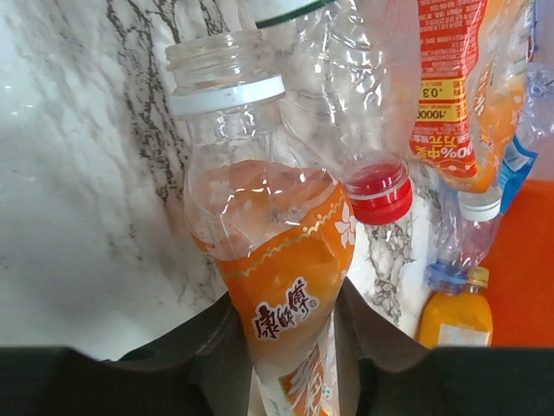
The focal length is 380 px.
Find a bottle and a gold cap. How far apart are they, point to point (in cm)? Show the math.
Bottle: pixel (454, 320), depth: about 33.2 cm
Gold cap: pixel (478, 275), depth: about 34.3 cm
Gap across the image: about 4.6 cm
Depth gap = 34.3 - 33.2 = 1.1 cm
Distance = sqrt(gap across the image^2 + depth gap^2) = sqrt(4.6^2 + 1.1^2) = 4.7 cm
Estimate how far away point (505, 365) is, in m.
0.03
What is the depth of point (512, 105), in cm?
26.4
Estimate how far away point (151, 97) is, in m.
0.13
